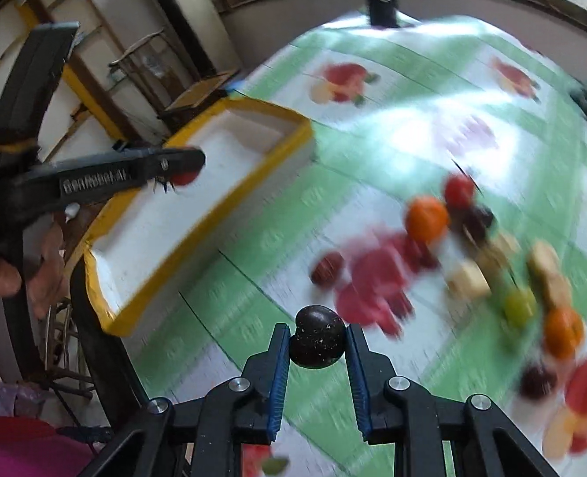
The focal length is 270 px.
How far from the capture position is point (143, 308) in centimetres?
22.0

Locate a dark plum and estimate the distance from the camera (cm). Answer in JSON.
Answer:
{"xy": [318, 336], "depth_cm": 10.6}

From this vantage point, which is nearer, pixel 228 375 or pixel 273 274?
pixel 228 375

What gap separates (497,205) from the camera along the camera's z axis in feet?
0.621

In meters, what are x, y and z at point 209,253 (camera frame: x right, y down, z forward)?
(-0.082, 0.014, 0.256)

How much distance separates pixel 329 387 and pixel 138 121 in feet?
7.476

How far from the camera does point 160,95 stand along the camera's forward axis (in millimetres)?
1483

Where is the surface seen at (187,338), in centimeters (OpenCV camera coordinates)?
(-9.8, 8.9, 22.2)

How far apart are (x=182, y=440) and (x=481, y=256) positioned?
0.201 metres

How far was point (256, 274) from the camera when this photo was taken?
233mm

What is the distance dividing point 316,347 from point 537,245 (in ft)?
0.619

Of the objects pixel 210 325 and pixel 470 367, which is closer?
pixel 470 367

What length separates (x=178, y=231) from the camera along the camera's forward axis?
0.297 metres

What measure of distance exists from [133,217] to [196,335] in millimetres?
224

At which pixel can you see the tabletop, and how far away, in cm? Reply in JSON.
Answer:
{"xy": [398, 96], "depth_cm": 30.3}

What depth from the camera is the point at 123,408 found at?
0.657 feet

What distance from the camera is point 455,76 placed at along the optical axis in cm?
28.9

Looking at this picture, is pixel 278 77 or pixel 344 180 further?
pixel 278 77

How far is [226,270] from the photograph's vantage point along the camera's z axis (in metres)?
0.246
